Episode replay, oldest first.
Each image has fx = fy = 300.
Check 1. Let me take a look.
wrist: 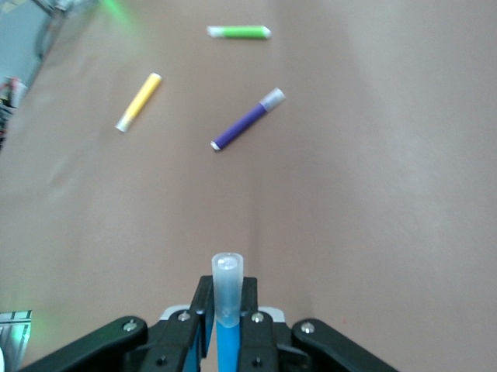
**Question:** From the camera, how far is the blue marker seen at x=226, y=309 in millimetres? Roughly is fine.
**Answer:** 145 millimeters

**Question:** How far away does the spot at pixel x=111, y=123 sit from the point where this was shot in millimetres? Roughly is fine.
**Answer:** 597 millimeters

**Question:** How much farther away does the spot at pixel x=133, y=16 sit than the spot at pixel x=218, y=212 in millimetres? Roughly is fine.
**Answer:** 308 millimeters

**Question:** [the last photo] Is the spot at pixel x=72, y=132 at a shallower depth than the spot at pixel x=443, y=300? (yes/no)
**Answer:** No

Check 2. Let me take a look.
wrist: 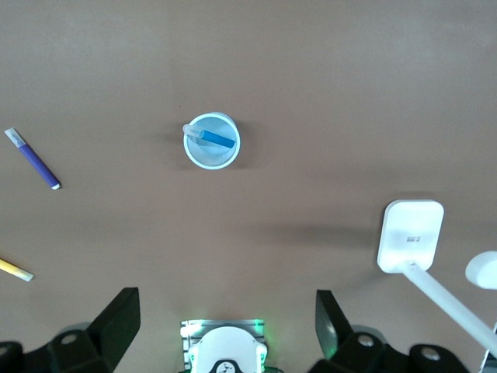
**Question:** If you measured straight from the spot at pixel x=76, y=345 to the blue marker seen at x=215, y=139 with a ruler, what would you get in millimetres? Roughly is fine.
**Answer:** 457 millimeters

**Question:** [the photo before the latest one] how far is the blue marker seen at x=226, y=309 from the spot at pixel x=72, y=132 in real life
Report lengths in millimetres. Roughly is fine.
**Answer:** 642 millimeters

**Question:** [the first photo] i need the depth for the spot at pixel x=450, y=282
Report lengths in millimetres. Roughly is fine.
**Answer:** 286 millimeters

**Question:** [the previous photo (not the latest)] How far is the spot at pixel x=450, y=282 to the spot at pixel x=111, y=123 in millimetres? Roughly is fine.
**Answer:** 604 millimeters

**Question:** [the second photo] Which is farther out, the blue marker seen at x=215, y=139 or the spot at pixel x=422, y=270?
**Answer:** The spot at pixel x=422, y=270

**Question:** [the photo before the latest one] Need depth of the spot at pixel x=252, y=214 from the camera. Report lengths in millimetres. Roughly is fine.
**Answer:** 397 millimeters

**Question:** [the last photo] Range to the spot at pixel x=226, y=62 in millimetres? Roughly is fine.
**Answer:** 534 millimeters

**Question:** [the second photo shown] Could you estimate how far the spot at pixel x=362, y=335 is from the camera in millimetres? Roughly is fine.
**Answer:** 107 millimeters

